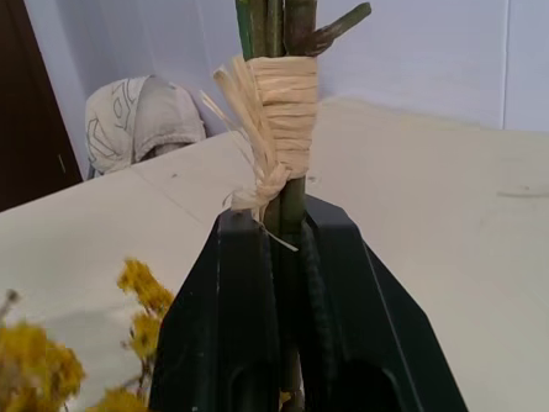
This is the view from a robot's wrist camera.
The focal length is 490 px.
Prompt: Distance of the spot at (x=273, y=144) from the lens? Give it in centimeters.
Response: Looks like 8.5 cm.

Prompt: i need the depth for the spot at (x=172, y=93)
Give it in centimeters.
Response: Roughly 123.0 cm from the viewpoint.

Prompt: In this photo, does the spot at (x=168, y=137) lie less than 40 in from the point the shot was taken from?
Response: No.

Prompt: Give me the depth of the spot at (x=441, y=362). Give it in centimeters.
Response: Estimated at 6.4 cm.

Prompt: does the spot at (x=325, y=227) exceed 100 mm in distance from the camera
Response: No.

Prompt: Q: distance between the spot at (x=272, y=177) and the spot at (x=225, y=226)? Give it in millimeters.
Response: Roughly 12 mm.

